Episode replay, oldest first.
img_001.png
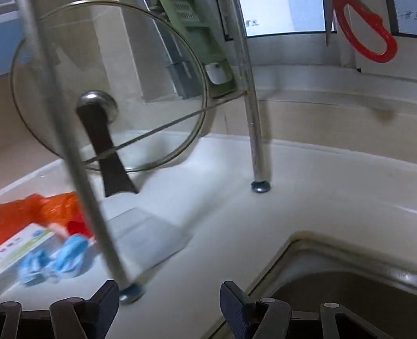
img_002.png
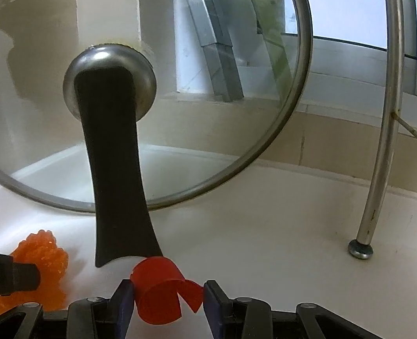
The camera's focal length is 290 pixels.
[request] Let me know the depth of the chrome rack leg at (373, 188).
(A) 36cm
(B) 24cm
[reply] B
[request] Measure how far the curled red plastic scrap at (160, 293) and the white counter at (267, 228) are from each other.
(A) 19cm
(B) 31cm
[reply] A
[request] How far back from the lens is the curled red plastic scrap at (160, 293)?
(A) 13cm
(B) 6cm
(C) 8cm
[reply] A
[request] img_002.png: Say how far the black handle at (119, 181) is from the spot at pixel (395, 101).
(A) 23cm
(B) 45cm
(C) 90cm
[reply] A
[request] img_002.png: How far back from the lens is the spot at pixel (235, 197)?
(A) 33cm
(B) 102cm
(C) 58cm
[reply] A
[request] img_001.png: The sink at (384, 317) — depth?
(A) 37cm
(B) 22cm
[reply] B
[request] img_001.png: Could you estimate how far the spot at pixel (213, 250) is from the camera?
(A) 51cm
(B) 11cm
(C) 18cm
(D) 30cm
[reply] D
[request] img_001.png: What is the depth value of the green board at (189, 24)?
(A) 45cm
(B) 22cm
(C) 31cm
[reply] A
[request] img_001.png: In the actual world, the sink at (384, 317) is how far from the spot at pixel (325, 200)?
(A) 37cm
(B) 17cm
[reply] B
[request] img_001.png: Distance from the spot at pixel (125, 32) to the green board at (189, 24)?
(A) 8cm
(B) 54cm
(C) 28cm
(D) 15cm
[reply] D
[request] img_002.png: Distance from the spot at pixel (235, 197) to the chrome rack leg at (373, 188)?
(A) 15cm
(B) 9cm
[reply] A
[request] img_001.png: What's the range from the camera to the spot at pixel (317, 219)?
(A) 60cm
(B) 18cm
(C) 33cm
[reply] C
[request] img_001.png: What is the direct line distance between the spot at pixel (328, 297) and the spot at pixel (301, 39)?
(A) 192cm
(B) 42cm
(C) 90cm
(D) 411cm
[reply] B
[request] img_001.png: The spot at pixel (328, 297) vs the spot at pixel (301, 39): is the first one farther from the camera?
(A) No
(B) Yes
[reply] A
